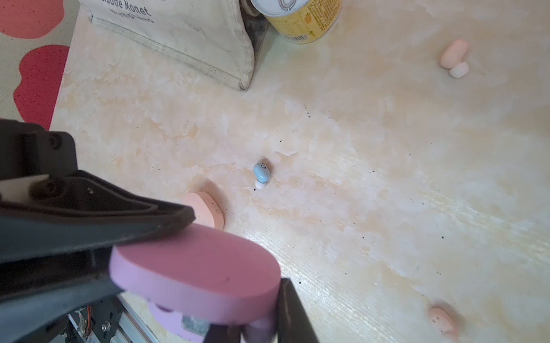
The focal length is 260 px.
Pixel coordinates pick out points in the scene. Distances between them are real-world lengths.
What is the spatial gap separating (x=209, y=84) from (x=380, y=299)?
0.291 metres

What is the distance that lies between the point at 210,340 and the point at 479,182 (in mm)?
233

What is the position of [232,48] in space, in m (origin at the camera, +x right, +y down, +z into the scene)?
(-0.049, -0.131, 0.277)

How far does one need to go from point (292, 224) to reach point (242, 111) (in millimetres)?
135

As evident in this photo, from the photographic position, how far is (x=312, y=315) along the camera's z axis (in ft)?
0.895

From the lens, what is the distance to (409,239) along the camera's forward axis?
0.236m

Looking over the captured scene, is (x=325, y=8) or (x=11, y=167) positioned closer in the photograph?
(x=11, y=167)

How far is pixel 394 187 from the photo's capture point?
240 mm

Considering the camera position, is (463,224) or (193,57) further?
(193,57)

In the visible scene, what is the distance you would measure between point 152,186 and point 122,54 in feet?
0.717

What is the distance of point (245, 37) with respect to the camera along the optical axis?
0.255m

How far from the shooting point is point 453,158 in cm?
22.2

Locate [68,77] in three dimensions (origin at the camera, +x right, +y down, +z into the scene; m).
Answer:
(-0.413, -0.176, 0.465)

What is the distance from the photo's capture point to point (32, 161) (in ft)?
0.315

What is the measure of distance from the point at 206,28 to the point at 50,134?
210 millimetres

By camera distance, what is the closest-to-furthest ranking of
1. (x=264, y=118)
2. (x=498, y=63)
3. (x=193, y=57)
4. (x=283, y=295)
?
(x=283, y=295) < (x=498, y=63) < (x=264, y=118) < (x=193, y=57)

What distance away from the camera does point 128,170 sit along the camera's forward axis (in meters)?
0.389

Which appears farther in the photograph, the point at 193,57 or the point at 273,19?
the point at 193,57

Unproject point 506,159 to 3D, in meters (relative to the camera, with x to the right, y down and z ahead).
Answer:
(0.177, -0.010, 0.209)

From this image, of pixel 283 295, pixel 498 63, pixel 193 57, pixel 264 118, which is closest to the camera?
pixel 283 295

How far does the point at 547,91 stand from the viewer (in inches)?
7.81

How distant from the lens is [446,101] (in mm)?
222

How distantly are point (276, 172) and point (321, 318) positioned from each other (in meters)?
0.144
